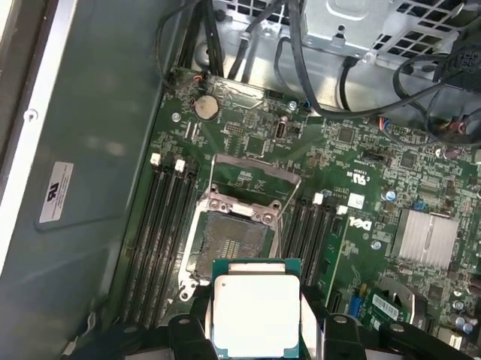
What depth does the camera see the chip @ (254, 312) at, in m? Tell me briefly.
The chip @ (254, 312) sits about 0.142 m away.

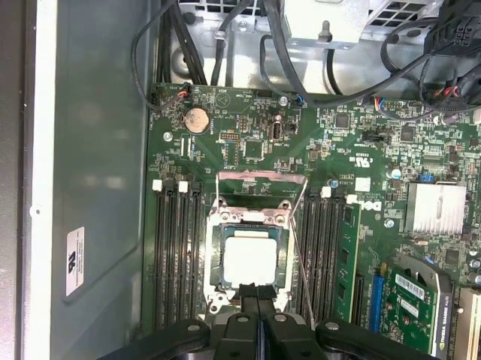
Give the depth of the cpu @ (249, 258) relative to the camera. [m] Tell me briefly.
Depth: 0.252 m.

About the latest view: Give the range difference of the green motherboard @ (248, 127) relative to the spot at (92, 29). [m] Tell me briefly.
Estimated 0.106 m.

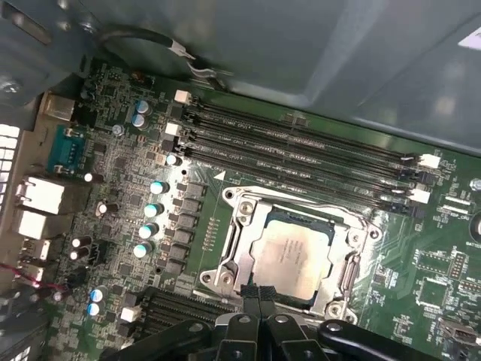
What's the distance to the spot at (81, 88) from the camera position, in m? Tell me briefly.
Roughly 0.196 m.

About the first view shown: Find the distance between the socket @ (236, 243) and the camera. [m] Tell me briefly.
0.253 m.

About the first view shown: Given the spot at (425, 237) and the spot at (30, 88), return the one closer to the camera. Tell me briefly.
I'd say the spot at (30, 88).

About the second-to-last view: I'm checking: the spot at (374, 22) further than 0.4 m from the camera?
no

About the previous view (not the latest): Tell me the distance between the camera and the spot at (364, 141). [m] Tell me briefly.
I'd estimate 0.258 m.

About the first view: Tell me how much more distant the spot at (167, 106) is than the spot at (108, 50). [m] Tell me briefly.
About 0.102 m further away.

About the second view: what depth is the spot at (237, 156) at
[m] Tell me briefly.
Close to 0.255 m.

